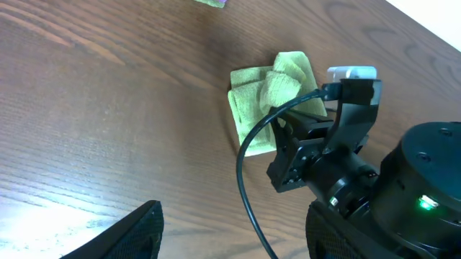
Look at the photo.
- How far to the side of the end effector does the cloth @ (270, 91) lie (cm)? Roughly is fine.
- Close to 5 cm right.
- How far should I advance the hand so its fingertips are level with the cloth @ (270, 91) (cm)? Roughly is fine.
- Roughly 22 cm ahead of the tips.
